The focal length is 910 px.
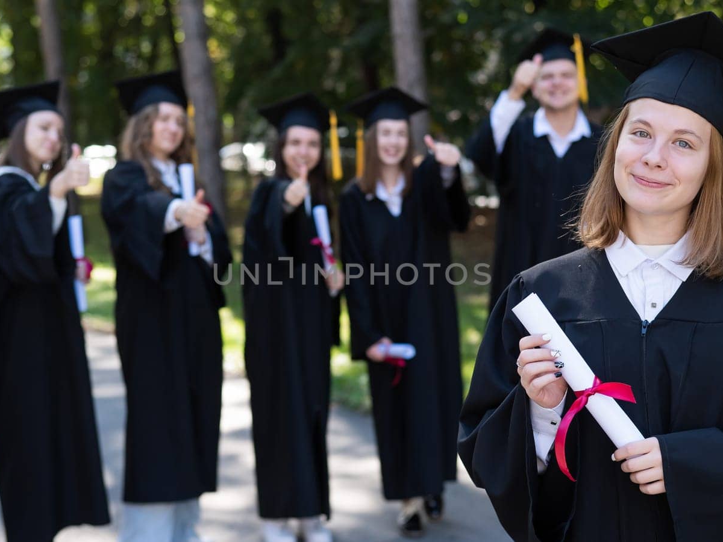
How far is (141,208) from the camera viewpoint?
449 centimetres

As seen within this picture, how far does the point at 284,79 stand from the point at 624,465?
13.1 m

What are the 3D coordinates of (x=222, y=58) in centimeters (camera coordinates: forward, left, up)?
(2227, 339, 519)

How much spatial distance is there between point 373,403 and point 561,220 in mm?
1414

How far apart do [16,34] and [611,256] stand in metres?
23.2

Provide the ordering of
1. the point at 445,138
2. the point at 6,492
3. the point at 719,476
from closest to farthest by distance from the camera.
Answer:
the point at 719,476 < the point at 6,492 < the point at 445,138

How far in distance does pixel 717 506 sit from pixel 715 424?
7.5 inches

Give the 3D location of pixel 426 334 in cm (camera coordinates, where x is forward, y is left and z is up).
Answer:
(488, -35, -34)

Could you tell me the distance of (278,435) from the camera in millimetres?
4753

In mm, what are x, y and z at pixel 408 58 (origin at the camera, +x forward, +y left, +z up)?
(9077, -469, 2115)

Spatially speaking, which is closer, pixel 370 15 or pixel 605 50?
pixel 605 50

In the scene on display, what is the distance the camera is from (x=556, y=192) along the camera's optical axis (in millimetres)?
4469

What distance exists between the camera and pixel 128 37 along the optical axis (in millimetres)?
22305

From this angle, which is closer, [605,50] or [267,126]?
[605,50]

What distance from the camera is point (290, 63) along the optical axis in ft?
46.5

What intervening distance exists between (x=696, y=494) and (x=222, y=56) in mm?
23401

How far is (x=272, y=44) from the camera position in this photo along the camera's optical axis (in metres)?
16.6

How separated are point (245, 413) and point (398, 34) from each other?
416 centimetres

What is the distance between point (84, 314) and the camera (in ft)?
36.5

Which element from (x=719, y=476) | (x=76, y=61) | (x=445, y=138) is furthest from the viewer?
(x=76, y=61)

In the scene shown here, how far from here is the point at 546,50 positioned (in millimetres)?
4625

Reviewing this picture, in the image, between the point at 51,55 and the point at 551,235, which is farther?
the point at 51,55

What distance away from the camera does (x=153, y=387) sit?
459 centimetres
